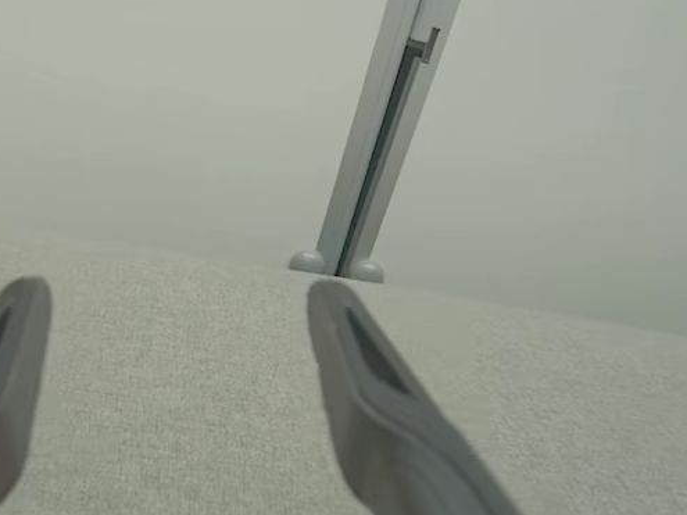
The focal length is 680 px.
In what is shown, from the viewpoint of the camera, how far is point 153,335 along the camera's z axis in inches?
13.72

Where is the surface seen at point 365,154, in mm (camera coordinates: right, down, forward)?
(21, -112, 763)

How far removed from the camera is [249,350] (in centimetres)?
36.0

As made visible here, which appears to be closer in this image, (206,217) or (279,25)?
(279,25)

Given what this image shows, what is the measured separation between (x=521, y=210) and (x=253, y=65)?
0.344 meters

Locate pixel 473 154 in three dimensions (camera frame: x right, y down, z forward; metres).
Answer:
(0.137, -0.112, 0.782)

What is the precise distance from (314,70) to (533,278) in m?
0.366

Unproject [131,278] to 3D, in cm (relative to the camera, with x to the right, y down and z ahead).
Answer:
(-12.9, 1.3, 40.1)

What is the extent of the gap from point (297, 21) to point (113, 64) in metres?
0.194

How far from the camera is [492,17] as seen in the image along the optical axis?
28.18 inches

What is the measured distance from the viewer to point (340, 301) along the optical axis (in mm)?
103

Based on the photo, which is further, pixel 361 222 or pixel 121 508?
pixel 361 222

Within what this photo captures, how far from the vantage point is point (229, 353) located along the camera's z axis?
1.156 feet

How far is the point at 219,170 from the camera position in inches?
29.23

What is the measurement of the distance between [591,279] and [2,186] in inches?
27.47

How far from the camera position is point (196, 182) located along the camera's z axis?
0.744 m

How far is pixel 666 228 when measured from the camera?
857mm

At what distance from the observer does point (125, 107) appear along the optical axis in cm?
69.4

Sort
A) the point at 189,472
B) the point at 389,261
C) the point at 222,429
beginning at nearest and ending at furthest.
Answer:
the point at 189,472 → the point at 222,429 → the point at 389,261

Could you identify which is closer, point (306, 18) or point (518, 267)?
point (306, 18)

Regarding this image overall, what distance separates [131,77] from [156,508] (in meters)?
0.537

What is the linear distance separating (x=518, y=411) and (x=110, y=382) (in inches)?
8.21

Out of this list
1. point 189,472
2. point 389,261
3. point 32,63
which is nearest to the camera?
point 189,472
